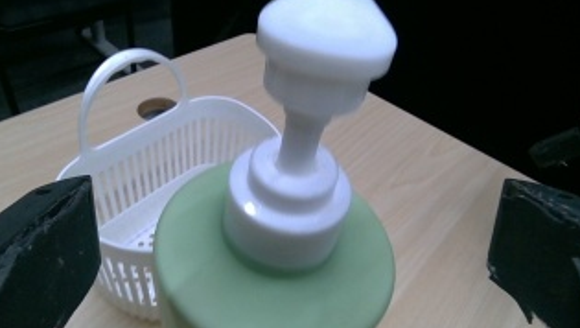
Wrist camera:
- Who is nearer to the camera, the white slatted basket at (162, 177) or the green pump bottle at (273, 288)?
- the green pump bottle
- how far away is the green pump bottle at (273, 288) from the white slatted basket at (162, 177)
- around 247 mm
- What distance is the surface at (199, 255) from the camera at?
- around 118 mm
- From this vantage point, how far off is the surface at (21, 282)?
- around 60 mm
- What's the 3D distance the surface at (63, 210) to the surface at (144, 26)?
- around 2041 mm
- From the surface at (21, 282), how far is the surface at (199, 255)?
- around 61 mm
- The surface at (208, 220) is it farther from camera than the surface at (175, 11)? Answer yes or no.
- no
